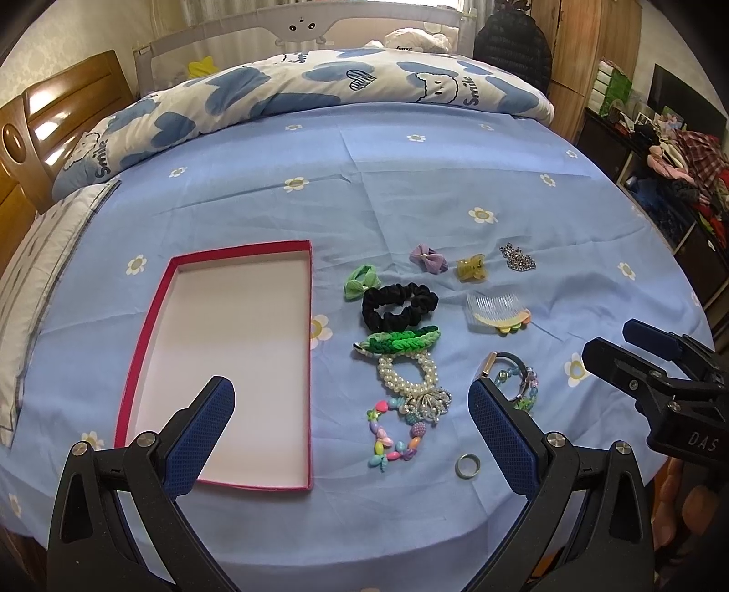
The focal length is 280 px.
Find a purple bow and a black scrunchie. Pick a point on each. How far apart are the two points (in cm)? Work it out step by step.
Purple bow: pixel (436, 264), depth ≈ 33.9 cm
Black scrunchie: pixel (423, 301), depth ≈ 29.7 cm
Difference across the image ≈ 5.4 cm
Depth difference = 33.9 - 29.7 = 4.2 cm
Total distance = sqrt(difference across the image^2 + depth difference^2) = sqrt(5.4^2 + 4.2^2) = 6.8 cm
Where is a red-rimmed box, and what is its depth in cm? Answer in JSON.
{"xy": [231, 313], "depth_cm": 31.7}
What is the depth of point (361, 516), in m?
0.183
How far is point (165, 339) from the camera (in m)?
0.293
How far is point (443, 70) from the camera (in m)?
0.706
